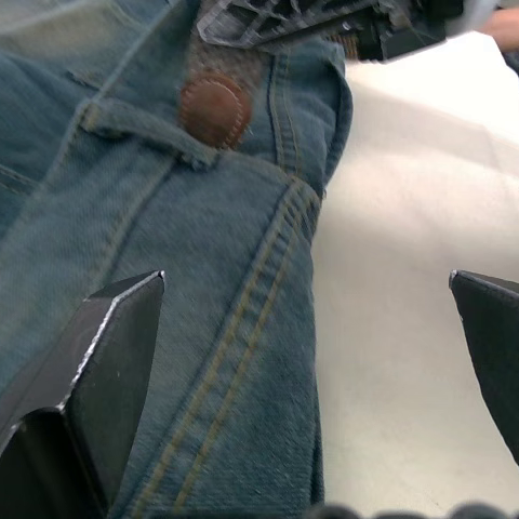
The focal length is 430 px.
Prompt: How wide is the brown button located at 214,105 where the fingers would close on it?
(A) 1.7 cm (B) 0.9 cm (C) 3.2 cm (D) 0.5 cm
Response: C

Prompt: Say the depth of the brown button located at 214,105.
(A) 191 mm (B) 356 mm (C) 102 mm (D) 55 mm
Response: A

